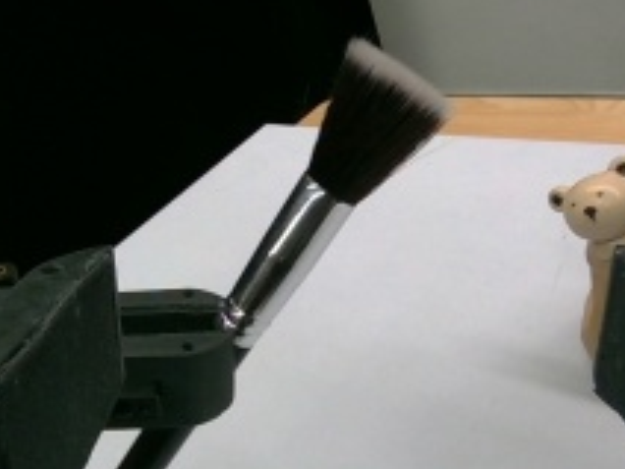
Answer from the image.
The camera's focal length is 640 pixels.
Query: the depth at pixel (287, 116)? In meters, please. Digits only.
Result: 1.72
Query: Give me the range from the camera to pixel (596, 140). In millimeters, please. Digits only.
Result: 468
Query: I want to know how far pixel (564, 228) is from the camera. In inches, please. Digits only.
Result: 15
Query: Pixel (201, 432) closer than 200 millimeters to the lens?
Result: no
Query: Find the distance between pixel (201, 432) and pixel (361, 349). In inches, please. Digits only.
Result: 4
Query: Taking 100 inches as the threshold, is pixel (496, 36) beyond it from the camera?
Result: no
